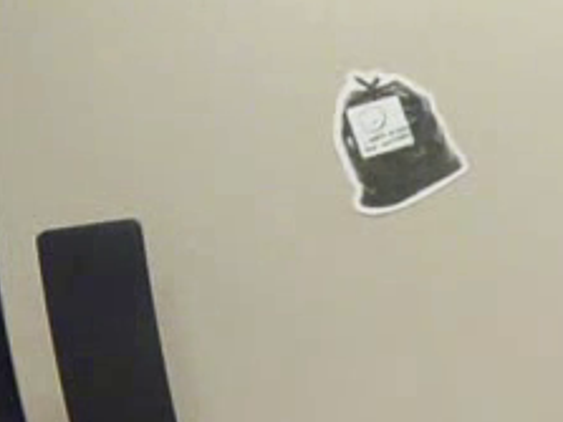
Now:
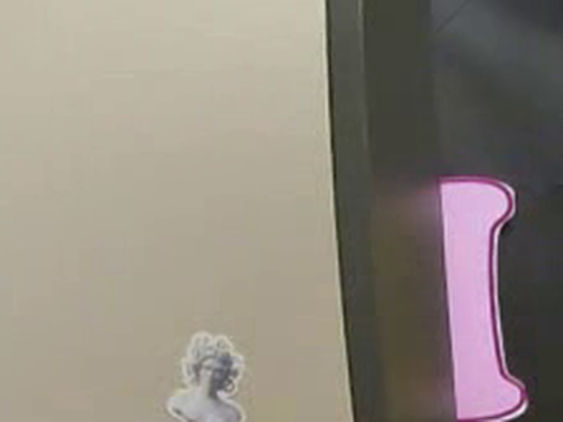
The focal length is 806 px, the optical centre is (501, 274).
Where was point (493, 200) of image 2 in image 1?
out of view
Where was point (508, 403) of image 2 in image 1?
out of view
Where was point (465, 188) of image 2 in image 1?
out of view
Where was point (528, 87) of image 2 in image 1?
out of view
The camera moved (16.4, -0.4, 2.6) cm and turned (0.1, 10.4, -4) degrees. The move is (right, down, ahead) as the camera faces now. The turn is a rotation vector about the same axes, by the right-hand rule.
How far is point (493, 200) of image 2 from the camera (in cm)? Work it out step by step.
In image 1: out of view, so can't triangulate
Depth ≈ 77.9 cm
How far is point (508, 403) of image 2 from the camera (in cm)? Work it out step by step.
In image 1: out of view, so can't triangulate
Depth ≈ 79.0 cm
